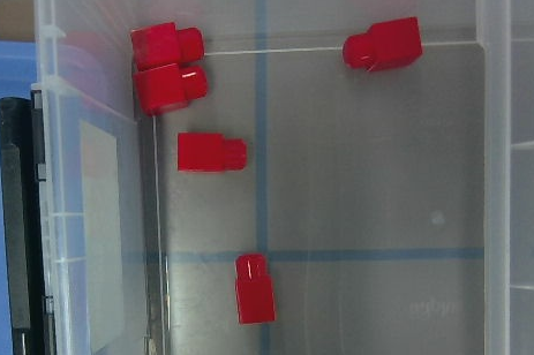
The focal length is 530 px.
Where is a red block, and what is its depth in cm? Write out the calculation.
Pixel: (389, 45)
Edge pixels: (343, 53), (420, 39)
Size in the image = sqrt((420 - 343)**2 + (53 - 39)**2) = 78 px
Actual size ~ 6.0 cm
Depth = focal length * actual size / size in the image = 530 * 6.0 / 78 = 40.8 cm
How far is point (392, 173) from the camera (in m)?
0.464
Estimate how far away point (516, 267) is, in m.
0.466
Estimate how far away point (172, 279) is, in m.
0.478
